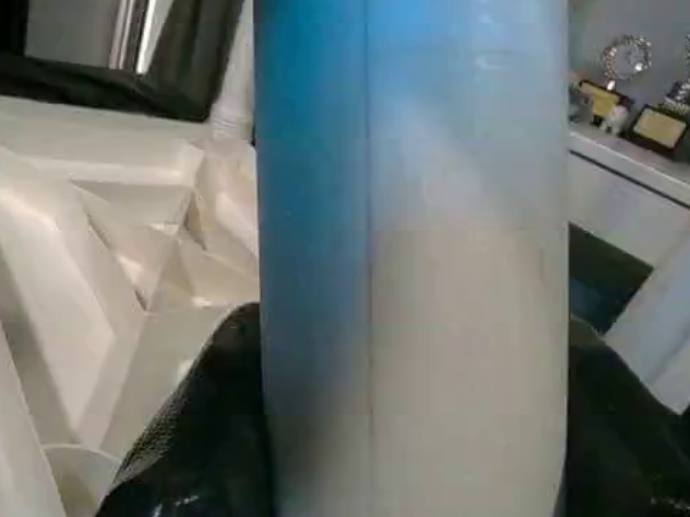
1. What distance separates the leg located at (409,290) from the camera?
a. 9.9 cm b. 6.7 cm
b.
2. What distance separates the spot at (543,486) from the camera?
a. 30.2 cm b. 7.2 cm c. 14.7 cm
b.
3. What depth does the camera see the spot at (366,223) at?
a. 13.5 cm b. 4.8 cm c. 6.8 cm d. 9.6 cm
c.
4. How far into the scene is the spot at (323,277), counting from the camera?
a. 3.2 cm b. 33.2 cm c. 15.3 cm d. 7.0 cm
d.
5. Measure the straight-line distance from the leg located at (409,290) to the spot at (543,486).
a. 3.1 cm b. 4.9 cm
a.
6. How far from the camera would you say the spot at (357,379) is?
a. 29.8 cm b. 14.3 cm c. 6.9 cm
c.
